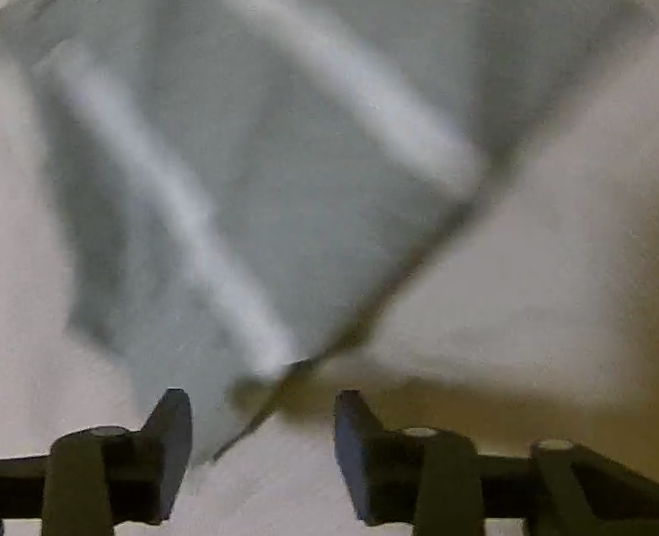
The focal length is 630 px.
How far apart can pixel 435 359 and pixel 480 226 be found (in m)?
0.041

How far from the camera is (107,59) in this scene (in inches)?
9.99

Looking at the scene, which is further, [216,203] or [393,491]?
[216,203]

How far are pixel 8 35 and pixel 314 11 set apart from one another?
19.2cm

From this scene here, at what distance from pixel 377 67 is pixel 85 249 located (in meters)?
0.140

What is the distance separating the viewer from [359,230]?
0.644 feet

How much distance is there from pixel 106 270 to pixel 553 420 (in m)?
0.175

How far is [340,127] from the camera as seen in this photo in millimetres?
203

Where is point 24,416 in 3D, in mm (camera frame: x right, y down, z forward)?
(-138, 68, 259)

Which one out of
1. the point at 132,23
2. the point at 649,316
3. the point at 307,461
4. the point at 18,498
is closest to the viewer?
the point at 18,498

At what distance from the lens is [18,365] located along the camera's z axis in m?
0.264

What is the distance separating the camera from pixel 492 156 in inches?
7.11

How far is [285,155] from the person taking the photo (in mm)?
212

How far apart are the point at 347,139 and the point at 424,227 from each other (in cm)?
3.9

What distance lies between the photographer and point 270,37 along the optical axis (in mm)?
219

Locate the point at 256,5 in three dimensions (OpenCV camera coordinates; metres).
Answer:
(-0.026, -0.099, 0.223)

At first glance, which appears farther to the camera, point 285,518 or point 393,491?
point 285,518

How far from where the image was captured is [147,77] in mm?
243

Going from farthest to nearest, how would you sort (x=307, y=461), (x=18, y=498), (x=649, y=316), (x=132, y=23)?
1. (x=132, y=23)
2. (x=307, y=461)
3. (x=649, y=316)
4. (x=18, y=498)

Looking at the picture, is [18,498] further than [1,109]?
No

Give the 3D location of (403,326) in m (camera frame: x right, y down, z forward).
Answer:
(0.022, 0.017, 0.189)

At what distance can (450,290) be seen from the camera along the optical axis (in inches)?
7.23

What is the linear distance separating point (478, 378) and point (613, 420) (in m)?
0.041
